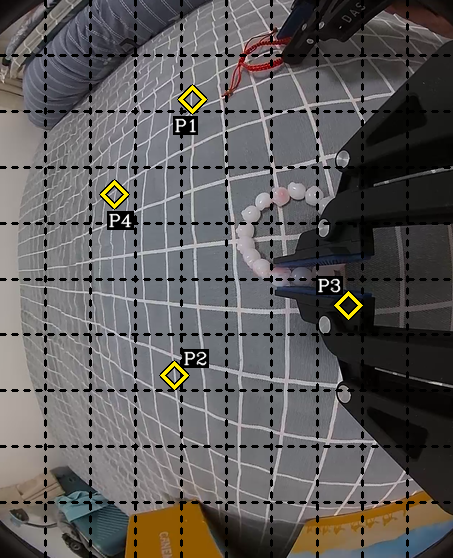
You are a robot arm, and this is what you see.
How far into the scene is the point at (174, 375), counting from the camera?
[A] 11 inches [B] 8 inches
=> [B]
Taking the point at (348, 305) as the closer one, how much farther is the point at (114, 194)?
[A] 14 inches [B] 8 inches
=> [B]
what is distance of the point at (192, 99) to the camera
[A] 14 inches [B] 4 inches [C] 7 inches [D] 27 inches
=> [C]
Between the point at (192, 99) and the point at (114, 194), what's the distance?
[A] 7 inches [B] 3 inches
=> [A]
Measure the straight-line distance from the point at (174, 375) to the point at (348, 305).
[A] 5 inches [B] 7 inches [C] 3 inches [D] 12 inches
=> [B]
